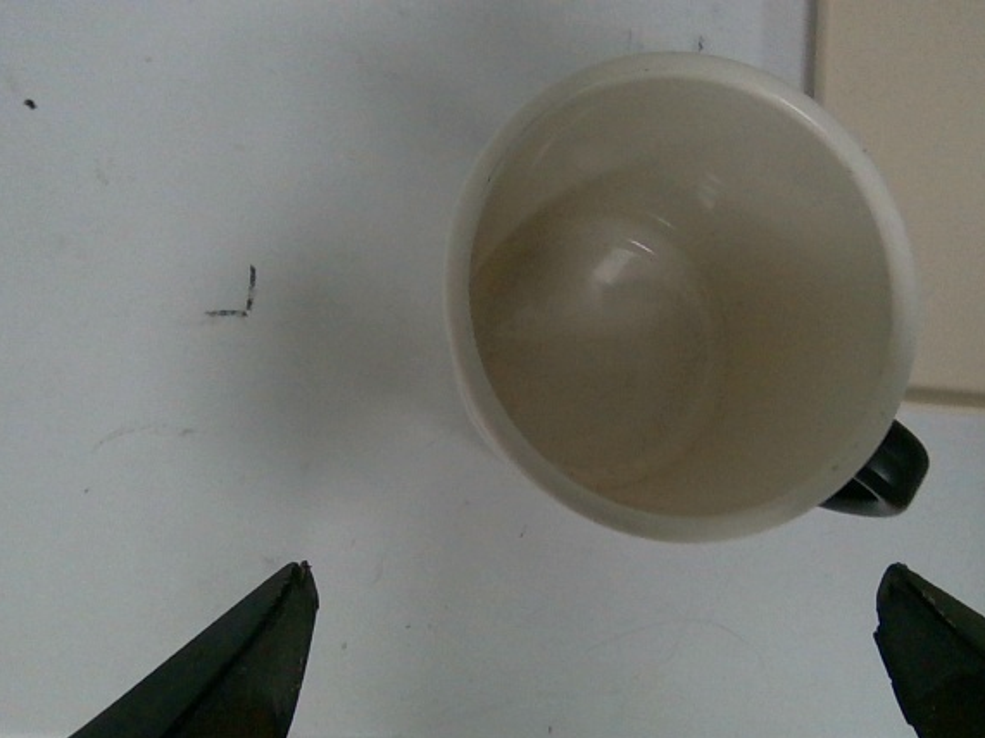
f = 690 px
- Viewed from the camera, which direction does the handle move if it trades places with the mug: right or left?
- Left
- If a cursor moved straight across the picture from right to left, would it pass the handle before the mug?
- Yes
